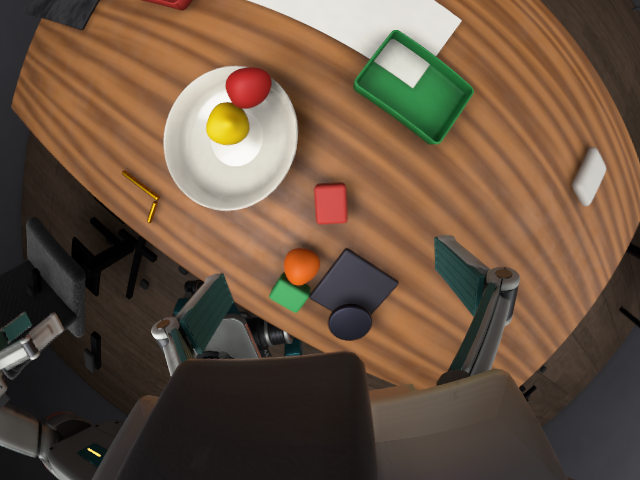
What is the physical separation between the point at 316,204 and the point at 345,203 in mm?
36

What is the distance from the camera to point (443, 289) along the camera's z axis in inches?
14.98

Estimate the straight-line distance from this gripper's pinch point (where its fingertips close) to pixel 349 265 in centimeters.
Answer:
19.7

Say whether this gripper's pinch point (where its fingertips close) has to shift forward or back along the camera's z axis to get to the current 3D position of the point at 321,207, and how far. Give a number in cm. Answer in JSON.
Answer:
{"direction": "forward", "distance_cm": 14.9}

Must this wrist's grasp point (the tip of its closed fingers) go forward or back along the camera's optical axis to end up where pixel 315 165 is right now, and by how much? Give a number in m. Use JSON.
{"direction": "forward", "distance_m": 0.161}

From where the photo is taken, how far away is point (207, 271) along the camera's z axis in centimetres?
39.5

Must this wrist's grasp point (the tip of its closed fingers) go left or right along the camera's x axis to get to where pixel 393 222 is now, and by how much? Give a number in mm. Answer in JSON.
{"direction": "right", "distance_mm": 96}

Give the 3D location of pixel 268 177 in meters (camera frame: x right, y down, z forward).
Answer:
(-0.065, -0.079, 0.321)

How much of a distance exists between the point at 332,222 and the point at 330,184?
0.048m

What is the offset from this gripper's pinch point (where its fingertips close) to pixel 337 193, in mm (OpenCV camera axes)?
(16, -78, 142)

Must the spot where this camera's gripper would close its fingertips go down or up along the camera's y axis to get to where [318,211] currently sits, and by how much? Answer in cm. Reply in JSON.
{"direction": "up", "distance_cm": 5.7}

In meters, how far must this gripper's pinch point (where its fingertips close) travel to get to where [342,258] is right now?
0.193

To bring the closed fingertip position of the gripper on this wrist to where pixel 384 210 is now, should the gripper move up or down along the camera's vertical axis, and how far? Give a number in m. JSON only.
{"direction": "up", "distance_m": 0.061}

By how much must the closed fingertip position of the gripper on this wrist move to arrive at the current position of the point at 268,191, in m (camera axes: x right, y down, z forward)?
(-0.066, -0.078, 0.125)

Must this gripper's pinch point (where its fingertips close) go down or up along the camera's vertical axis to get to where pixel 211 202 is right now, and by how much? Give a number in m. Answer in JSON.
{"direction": "up", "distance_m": 0.069}

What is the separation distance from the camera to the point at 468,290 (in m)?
0.117

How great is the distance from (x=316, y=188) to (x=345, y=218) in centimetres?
5.2

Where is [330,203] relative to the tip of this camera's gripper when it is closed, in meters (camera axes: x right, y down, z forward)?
(0.007, -0.066, 0.147)

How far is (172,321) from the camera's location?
4.72 inches

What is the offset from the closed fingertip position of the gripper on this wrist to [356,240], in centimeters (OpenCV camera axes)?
(4.5, -2.1, 19.1)
